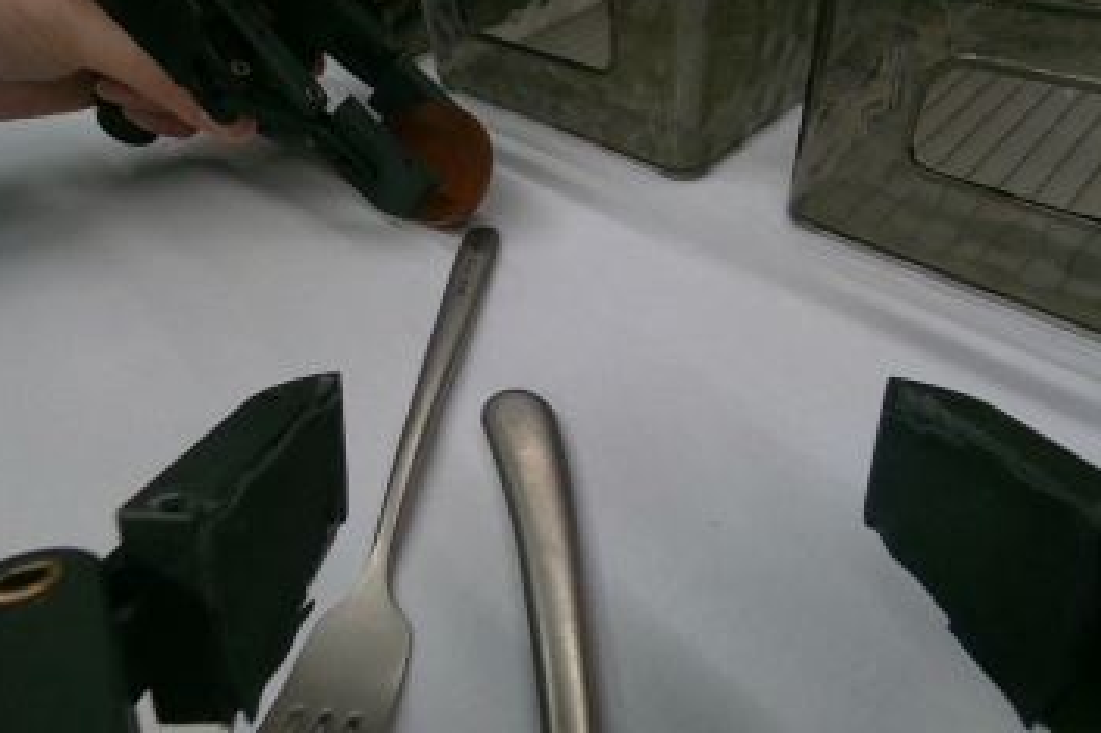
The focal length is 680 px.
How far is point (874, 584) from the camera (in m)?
0.14
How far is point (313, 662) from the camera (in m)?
0.14
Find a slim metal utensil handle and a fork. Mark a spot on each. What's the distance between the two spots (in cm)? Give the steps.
Slim metal utensil handle: pixel (522, 435), depth ≈ 17.0 cm
Fork: pixel (344, 681), depth ≈ 13.5 cm
Offset in the image plane ≈ 5.7 cm
Depth offset = 17.0 − 13.5 = 3.5 cm
Straight-line distance = √(offset in the image plane² + depth offset²) = √(5.7² + 3.5²) = 6.7 cm
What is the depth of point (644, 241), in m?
0.22
